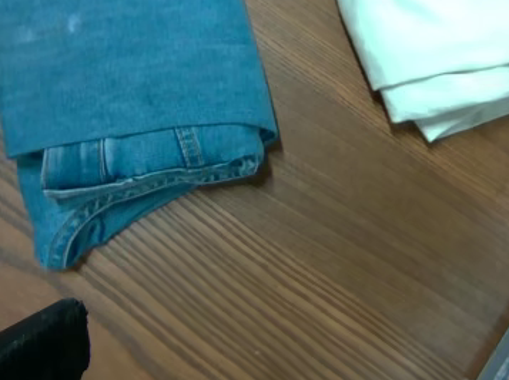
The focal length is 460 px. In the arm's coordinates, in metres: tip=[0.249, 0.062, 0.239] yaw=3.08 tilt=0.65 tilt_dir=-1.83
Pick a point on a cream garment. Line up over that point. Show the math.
Cream garment: at (464, 41)
Spot straight below the gripper: (260, 264)
Error right in the picture ≈ 0.146 m
Error up in the picture ≈ 0.167 m
Picture right, in the arm's axes = (cos(yaw), sin(yaw)) = (cos(3.08), sin(3.08)) = (-0.998, 0.062)
Picture up, in the arm's axes = (-sin(yaw), cos(yaw)) = (-0.062, -0.998)
Move = error right × picture right + error up × picture up = 0.146 × (-0.998, 0.062) + 0.167 × (-0.062, -0.998) = (-0.156, -0.158) m
New position = tip + move = (0.249, 0.062) + (-0.156, -0.158) = (0.093, -0.096) m
Distance to move = √((-0.156)² + (-0.158)²) = 0.222 m
Lined up before the move (within 0.02 m)? 0.222 ≥ 0.02, so no
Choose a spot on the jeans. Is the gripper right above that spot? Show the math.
Jeans: at (137, 120)
Spot straight below the gripper: (260, 264)
Error right in the picture ≈ -0.084 m
Error up in the picture ≈ 0.092 m
Picture right, in the arm's axes = (cos(yaw), sin(yaw)) = (cos(3.08), sin(3.08)) = (-0.998, 0.062)
Picture up, in the arm's axes = (-sin(yaw), cos(yaw)) = (-0.062, -0.998)
Move = error right × picture right + error up × picture up = -0.084 × (-0.998, 0.062) + 0.092 × (-0.062, -0.998) = (0.078, -0.097) m
New position = tip + move = (0.249, 0.062) + (0.078, -0.097) = (0.327, -0.035) m
Distance to move = √(0.078² + (-0.097)²) = 0.124 m
Lined up (within 0.02 m)? 0.124 ≥ 0.02, so no
